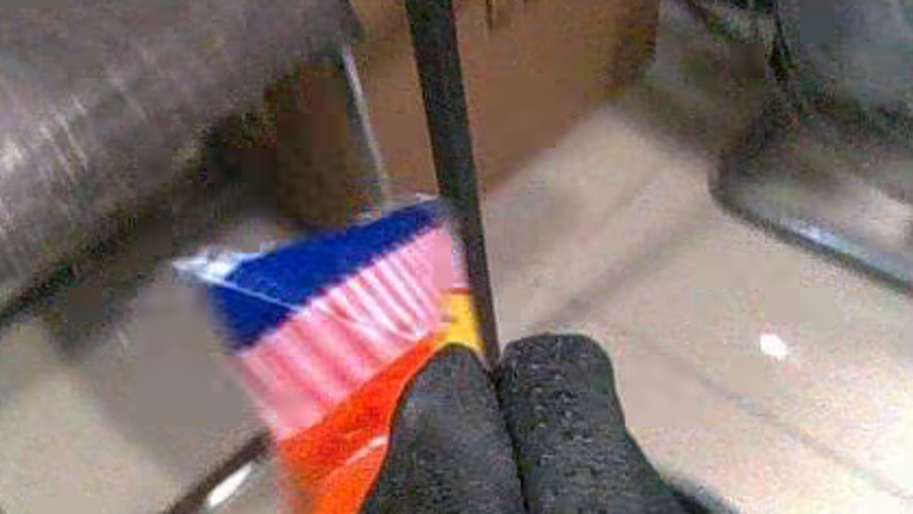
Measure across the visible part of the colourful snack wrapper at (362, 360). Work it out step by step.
Actual span ≈ 3.4 cm
Edge pixels: (257, 406), (473, 313)
Apparent span = √((473 - 257)² + (406 - 313)²) = 235 px
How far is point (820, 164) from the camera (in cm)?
105.5
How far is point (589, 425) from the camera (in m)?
0.077
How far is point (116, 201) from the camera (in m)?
0.601
